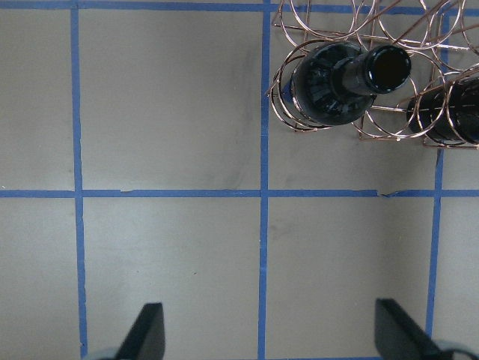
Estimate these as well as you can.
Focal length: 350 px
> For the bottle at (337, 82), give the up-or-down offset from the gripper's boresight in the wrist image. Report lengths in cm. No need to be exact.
12 up
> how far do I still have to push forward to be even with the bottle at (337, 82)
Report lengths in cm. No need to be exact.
11
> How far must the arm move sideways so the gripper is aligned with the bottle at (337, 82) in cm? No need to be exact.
6 to the right
